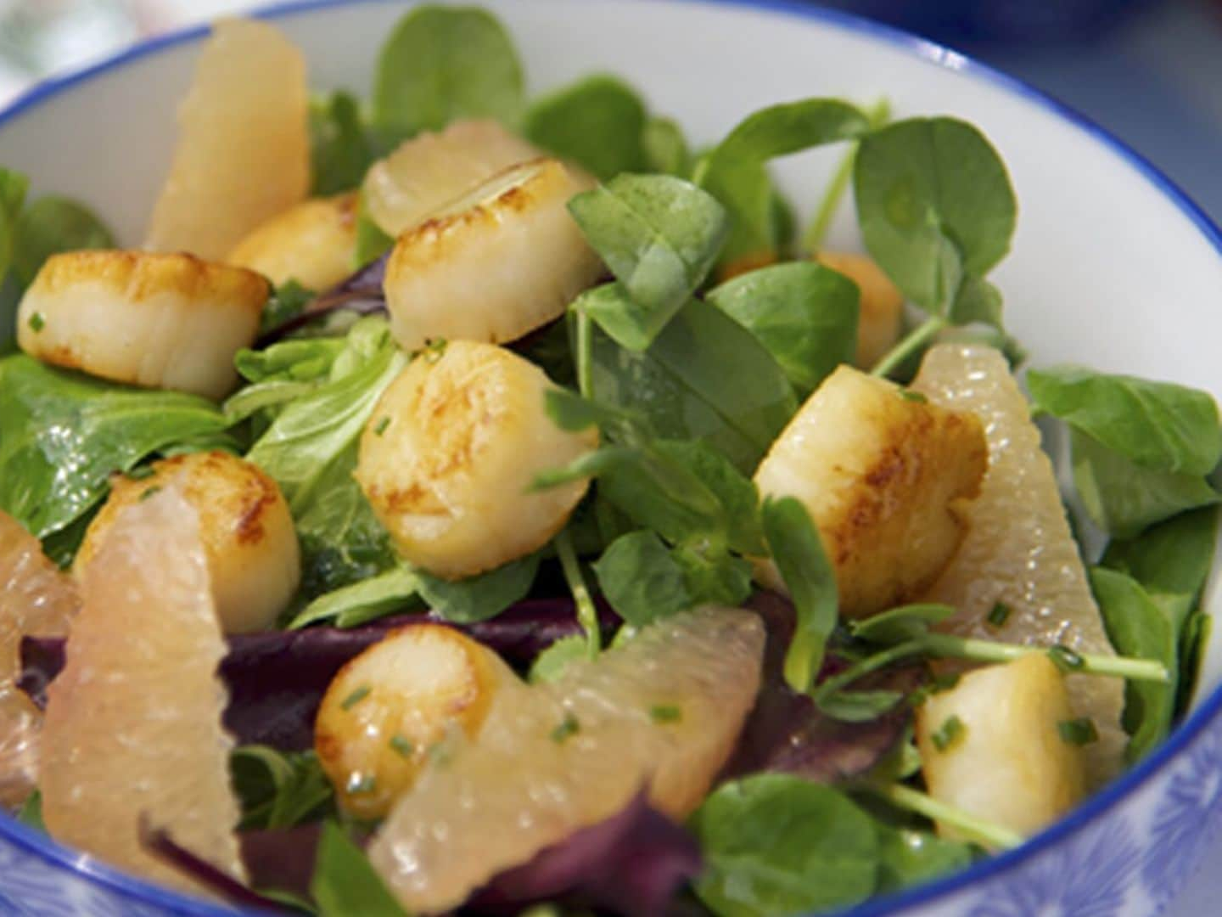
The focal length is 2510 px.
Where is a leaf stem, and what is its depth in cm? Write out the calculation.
Pixel: (949, 816)
Edge pixels: (866, 785), (1018, 844)
Span in pixels = √((1018 - 866)² + (844 - 785)²) = 163 px
True span ≈ 1.9 cm
Depth = focal length × true span / span in pixels = 2510 × 1.9 / 163 = 29.3 cm
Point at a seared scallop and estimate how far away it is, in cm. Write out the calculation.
Pixel: (141, 317)
Edge pixels: (17, 311), (258, 327)
Span in pixels = √((258 - 17)² + (327 - 311)²) = 242 px
True span ≈ 3.4 cm
Depth = focal length × true span / span in pixels = 2510 × 3.4 / 242 = 35.3 cm
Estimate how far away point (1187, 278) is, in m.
0.34
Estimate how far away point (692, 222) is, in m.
0.33
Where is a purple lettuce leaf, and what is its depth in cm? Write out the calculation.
Pixel: (603, 867)
Edge pixels: (471, 896), (699, 847)
Span in pixels = √((699 - 471)² + (896 - 847)²) = 233 px
True span ≈ 2.5 cm
Depth = focal length × true span / span in pixels = 2510 × 2.5 / 233 = 26.9 cm
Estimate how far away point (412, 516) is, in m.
0.31
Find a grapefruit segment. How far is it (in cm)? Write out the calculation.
Pixel: (1022, 543)
Edge pixels: (954, 345), (1103, 782)
Span in pixels = √((1103 - 954)² + (782 - 345)²) = 462 px
True span ≈ 6.0 cm
Depth = focal length × true span / span in pixels = 2510 × 6.0 / 462 = 32.6 cm
